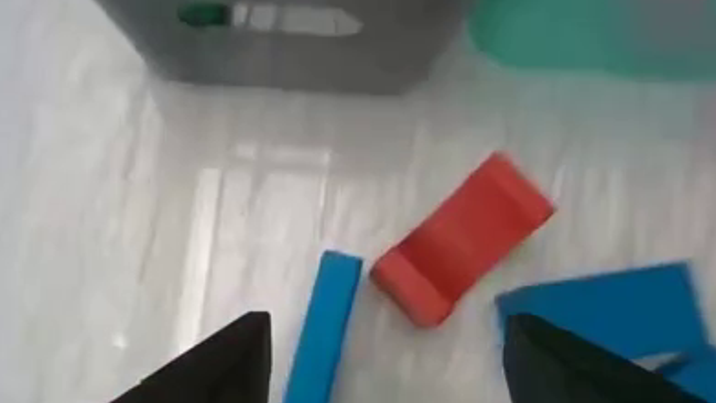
how far between the thin blue block seen at (315, 361) and the red block seen at (462, 235)
(in cm) Digits only.

7.3

Depth reading at the red block seen at (462, 235), in cm? Digits only.

22.5

Tell me if the spot at (531, 262) is farther away than the thin blue block seen at (315, 361). True or false?

true

How far away does the spot at (259, 151) sit from the point where this was shot, in cm? Digits only.

23.9

Taking 15 centimeters as the threshold, is the spot at (165, 321) beyond it from the camera? True or false?

true

Give me the depth of the spot at (632, 88). (in cm) Digits only.

26.0

